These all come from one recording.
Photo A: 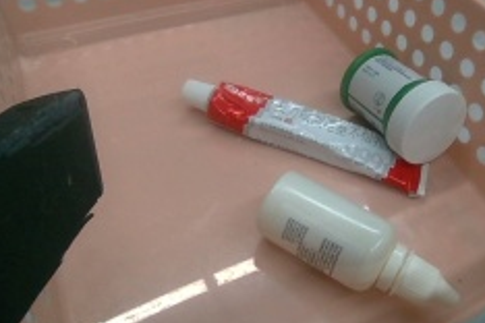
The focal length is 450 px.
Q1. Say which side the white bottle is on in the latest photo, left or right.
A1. right

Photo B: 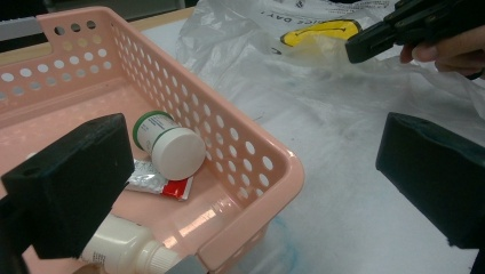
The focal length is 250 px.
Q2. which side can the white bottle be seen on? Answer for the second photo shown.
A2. left

